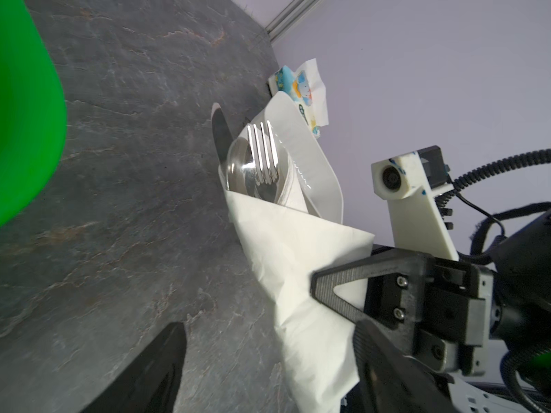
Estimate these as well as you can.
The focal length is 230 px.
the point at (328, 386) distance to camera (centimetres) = 14.7
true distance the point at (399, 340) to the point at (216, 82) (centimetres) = 38.3
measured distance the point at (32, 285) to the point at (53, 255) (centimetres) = 2.0
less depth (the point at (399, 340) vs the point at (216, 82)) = point at (399, 340)
